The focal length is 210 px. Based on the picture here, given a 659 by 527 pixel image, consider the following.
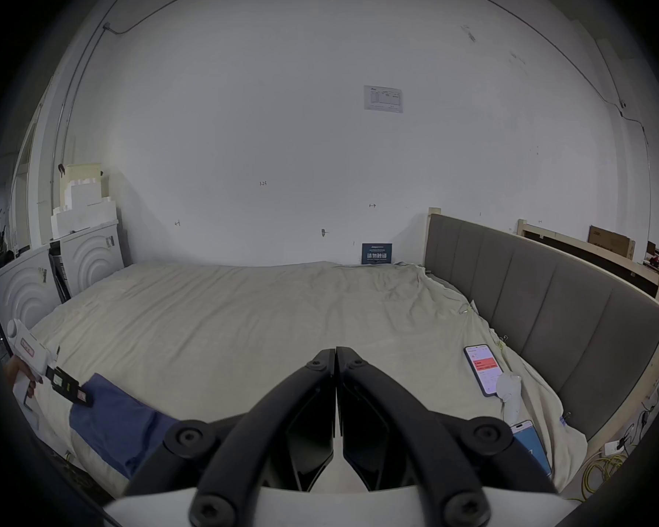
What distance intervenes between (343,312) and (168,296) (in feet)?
2.450

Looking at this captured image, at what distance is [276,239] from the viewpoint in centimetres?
117.7

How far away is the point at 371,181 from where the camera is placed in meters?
1.072

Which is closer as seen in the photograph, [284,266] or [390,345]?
[390,345]

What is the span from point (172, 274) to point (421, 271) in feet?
4.318

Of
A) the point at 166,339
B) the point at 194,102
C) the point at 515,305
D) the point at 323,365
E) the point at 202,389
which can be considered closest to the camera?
the point at 323,365

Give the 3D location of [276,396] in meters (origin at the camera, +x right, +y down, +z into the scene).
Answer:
(-0.019, 0.047, 0.064)

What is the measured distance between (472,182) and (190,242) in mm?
1851

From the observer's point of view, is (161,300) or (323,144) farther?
(323,144)

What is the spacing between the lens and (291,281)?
93.5 centimetres

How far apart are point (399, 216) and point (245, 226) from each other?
88.8 centimetres

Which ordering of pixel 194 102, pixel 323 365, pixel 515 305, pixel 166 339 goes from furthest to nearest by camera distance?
1. pixel 194 102
2. pixel 166 339
3. pixel 515 305
4. pixel 323 365

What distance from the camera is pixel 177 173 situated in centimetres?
104.7

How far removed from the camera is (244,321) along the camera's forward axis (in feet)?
2.039

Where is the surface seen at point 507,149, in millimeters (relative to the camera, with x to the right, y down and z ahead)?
(1215, -783, 943)

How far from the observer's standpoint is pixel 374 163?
103.8 centimetres

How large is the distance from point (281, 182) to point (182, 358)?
95.5cm

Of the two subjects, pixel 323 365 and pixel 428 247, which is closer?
pixel 323 365

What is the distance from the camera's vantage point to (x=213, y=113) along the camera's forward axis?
0.931 meters

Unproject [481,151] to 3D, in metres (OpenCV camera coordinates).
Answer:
(0.960, -0.712, 0.970)

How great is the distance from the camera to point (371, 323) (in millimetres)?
620

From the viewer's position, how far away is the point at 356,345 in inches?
20.77

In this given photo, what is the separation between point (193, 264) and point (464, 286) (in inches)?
57.25
